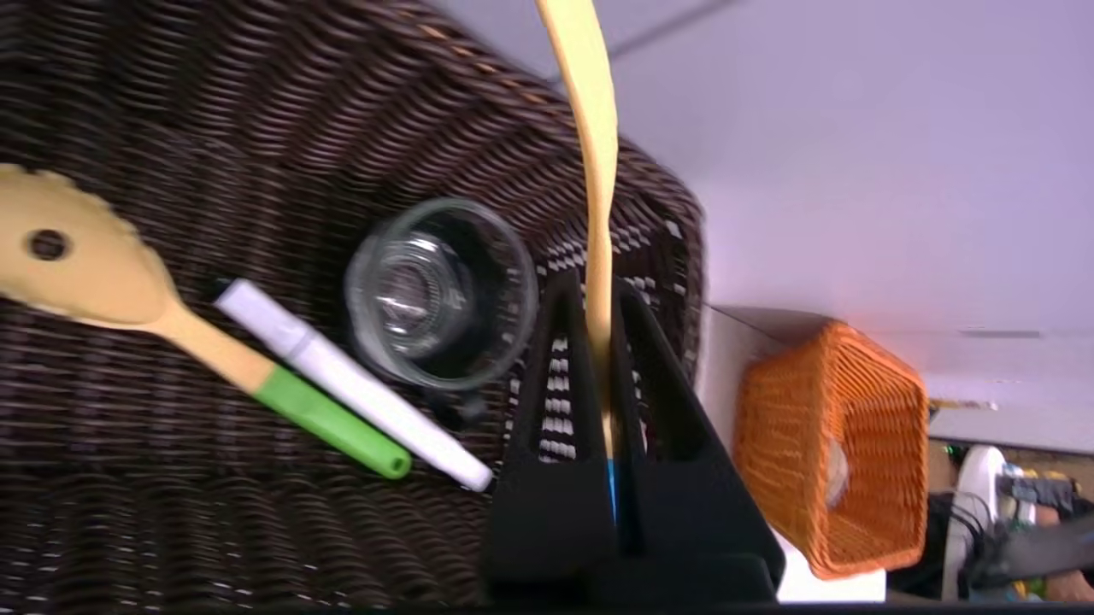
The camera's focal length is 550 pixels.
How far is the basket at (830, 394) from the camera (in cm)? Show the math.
Real size ~ 19.2 cm
Opposite edges: (830, 324), (830, 578)
Apparent size = 578 - 324 = 254 px
Distance = focal length * real size / apparent size = 550 * 19.2 / 254 = 41.6 cm
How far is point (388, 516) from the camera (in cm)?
22.4
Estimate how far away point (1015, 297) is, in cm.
34.1
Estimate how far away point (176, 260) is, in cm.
20.0
